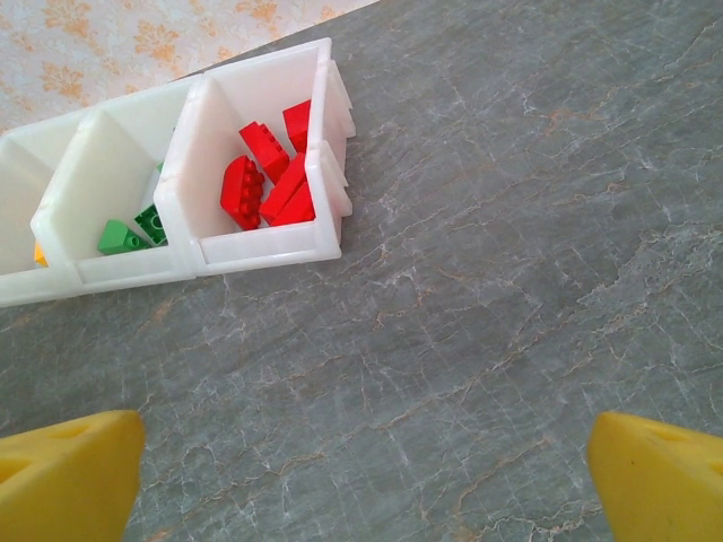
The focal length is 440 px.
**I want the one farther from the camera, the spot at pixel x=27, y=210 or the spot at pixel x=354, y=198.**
The spot at pixel x=27, y=210.

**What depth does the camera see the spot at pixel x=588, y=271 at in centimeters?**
28.0 centimeters.

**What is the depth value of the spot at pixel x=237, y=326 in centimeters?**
34.1 centimeters.

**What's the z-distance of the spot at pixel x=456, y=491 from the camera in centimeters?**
24.2 centimeters.

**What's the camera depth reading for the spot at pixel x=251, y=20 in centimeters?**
53.9 centimeters.

